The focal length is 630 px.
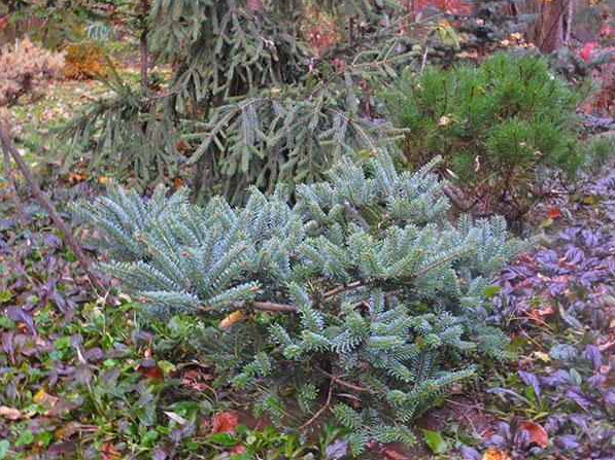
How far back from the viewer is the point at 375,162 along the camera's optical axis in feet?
9.13

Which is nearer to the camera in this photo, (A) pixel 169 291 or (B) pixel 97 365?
(A) pixel 169 291

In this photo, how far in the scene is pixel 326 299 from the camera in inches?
92.0

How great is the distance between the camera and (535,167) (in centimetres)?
352

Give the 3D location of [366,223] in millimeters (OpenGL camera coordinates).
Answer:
(249, 26, -2683)

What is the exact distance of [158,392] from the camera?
267cm

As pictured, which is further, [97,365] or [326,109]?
[326,109]

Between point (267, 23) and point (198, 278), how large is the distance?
8.12 ft

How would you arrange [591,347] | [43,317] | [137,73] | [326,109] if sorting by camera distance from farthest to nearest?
[137,73] → [326,109] → [43,317] → [591,347]

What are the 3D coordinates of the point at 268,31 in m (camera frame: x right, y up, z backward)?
(-0.25, 1.29, -4.11)

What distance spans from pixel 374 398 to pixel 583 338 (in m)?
0.97

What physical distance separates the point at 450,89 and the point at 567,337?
153cm

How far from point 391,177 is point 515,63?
1.44 metres

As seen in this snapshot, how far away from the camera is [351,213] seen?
2.72 meters

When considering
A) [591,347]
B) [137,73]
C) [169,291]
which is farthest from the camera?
[137,73]

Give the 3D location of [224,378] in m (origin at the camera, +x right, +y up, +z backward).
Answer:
(-0.33, -0.59, -2.53)

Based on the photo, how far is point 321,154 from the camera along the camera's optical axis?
389cm

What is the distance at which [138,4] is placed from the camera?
4207 millimetres

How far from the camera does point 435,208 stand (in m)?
2.65

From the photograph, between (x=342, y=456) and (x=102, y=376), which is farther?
(x=102, y=376)

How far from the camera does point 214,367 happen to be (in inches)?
115

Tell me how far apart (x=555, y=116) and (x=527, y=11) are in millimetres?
6362

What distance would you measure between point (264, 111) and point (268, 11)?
0.74m
